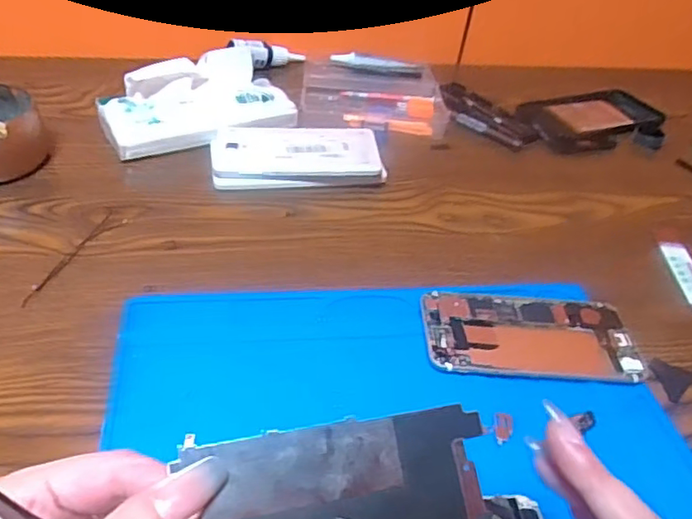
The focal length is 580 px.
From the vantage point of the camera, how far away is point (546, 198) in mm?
529

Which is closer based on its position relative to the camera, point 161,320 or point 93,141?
point 161,320

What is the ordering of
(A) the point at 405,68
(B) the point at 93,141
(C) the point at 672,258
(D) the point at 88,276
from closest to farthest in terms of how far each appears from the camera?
1. (D) the point at 88,276
2. (C) the point at 672,258
3. (B) the point at 93,141
4. (A) the point at 405,68

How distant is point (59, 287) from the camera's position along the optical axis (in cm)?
37.9

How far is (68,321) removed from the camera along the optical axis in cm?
35.8

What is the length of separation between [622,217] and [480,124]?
0.574 feet

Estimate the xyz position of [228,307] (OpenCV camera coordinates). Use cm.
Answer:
(-7.7, 3.2, 37.8)

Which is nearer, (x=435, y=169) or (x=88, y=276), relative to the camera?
(x=88, y=276)

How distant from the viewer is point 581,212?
0.513m

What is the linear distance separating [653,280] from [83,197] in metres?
0.450

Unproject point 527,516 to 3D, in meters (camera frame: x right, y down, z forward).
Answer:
(0.090, 0.129, 0.299)

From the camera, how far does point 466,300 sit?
1.335 ft

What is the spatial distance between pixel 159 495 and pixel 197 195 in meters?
0.335

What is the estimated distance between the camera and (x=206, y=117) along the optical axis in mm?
526

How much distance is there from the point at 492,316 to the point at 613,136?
12.55 inches

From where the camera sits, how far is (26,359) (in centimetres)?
33.6

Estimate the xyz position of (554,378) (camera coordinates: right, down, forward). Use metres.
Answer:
(0.129, 0.074, 0.370)

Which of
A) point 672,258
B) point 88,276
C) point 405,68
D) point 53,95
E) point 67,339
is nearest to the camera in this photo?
point 67,339

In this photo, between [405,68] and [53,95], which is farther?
[405,68]

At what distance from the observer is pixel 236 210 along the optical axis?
47.0cm

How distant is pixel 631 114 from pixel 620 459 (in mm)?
477

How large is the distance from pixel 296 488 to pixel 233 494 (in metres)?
0.021

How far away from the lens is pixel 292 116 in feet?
1.872
